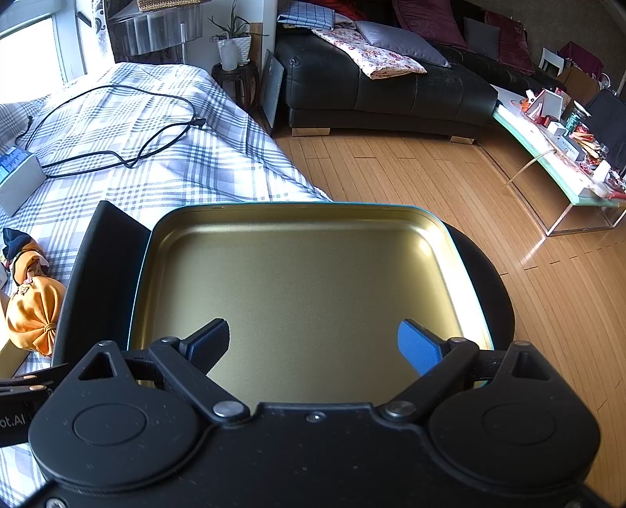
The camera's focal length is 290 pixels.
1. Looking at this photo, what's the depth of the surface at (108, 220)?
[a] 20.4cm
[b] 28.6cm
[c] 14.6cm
[a] 20.4cm
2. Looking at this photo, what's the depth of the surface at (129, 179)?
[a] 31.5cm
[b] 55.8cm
[a] 31.5cm
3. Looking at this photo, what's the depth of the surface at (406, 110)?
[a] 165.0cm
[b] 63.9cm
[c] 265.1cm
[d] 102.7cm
[d] 102.7cm
